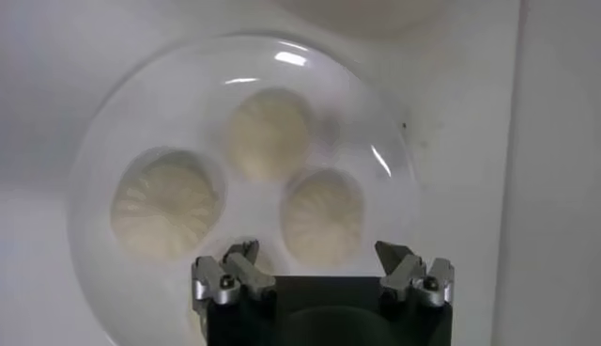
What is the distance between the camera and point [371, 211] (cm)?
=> Approx. 32.4 cm
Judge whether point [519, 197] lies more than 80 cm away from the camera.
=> Nope
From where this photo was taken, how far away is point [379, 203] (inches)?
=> Approx. 12.9 in
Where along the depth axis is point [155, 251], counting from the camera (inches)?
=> Approx. 10.6 in
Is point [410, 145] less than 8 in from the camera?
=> Nope
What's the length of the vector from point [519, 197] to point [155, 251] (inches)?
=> Approx. 16.3 in
